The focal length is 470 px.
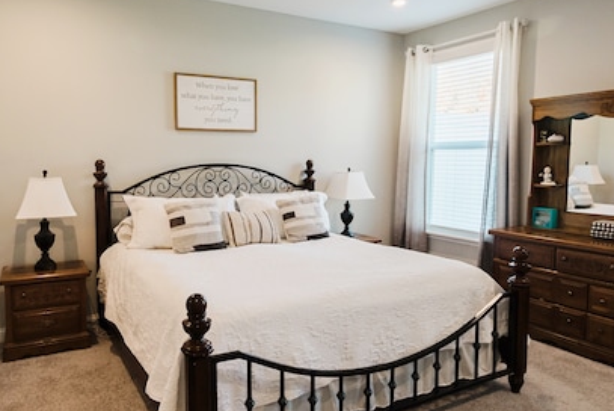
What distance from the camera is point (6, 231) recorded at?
10.7 feet

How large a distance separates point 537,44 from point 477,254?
1855 mm

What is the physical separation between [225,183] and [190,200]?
789 millimetres

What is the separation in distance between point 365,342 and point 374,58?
11.6ft

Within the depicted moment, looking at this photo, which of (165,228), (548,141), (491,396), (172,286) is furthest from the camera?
(548,141)

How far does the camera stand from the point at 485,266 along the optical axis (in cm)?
431

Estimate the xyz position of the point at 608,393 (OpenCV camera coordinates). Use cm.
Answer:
(172, 108, 281)

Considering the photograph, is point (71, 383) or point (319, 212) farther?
point (319, 212)

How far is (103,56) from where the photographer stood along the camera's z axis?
11.6 feet

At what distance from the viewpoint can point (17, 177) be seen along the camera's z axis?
328 cm

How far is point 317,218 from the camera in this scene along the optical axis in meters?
3.77

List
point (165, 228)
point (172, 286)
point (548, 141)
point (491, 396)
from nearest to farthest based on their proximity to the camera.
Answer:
point (172, 286), point (491, 396), point (165, 228), point (548, 141)

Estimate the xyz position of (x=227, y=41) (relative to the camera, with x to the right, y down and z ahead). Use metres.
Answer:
(-0.70, -1.42, 4.05)

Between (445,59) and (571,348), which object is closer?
(571,348)

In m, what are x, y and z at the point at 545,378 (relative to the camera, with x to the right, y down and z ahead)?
(1.45, 1.06, 2.98)

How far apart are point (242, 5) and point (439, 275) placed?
2.90 meters

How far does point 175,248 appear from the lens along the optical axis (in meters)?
3.14

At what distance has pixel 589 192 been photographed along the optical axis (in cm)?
371

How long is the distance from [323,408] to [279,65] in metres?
3.13

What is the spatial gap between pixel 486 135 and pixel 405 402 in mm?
2846

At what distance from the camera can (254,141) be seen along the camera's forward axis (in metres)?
4.28

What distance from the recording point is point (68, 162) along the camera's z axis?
11.3ft

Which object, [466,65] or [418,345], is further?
[466,65]
